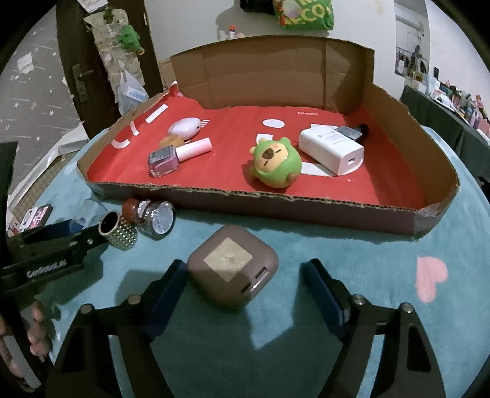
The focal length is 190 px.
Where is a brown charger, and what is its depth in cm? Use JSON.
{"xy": [232, 266], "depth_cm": 10.6}
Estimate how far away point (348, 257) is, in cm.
11.7
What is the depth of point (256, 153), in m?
0.152
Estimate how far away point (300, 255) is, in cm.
12.4
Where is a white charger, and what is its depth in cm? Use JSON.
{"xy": [332, 147], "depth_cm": 15.8}
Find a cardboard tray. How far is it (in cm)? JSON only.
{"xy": [306, 201], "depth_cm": 10.3}
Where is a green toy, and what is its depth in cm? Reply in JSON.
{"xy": [277, 165], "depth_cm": 14.1}
